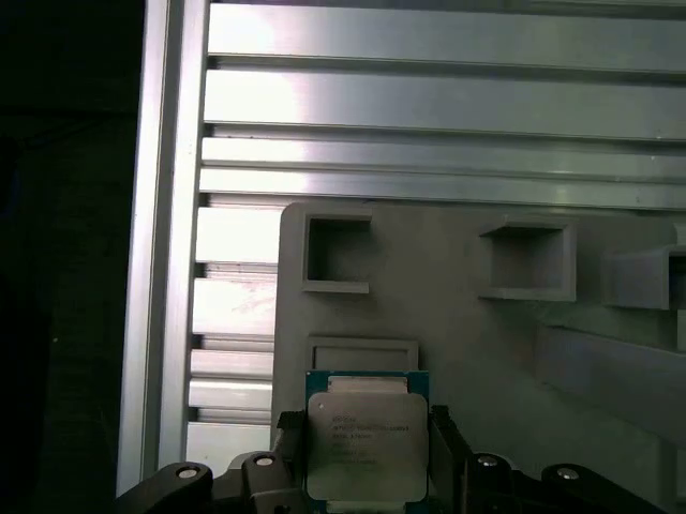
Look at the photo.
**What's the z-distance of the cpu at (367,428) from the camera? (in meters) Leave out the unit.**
0.148

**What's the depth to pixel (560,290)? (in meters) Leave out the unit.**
0.192

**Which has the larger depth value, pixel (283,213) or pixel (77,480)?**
pixel (77,480)

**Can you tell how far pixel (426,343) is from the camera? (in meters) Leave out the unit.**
0.229

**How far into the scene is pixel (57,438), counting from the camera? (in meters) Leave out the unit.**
1.055

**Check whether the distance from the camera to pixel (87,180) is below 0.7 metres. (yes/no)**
no

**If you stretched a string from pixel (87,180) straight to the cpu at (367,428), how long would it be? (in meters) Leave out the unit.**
1.190

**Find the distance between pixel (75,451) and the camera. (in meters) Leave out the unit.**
1.055

